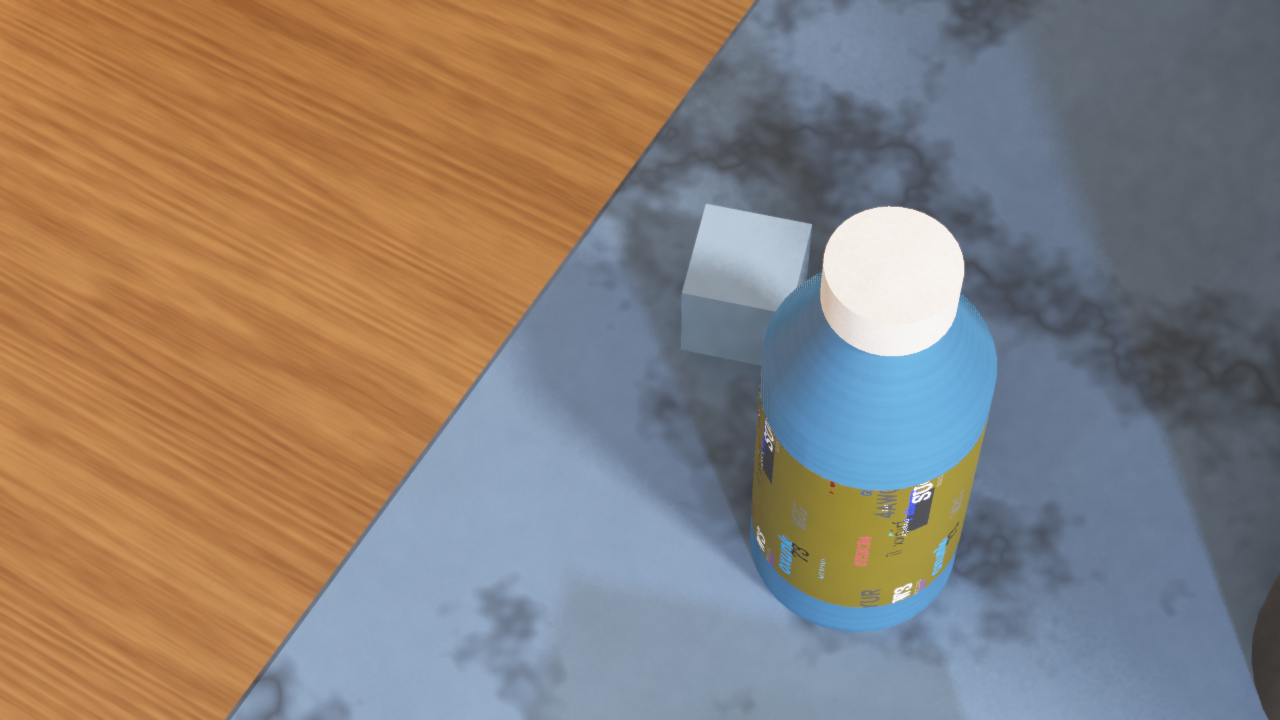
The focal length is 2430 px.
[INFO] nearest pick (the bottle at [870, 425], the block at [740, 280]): the bottle
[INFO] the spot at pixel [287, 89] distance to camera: 160.5 cm
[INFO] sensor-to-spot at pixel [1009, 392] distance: 65.4 cm
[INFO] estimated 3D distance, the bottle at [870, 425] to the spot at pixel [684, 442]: 11.8 cm
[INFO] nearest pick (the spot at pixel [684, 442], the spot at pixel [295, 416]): the spot at pixel [684, 442]
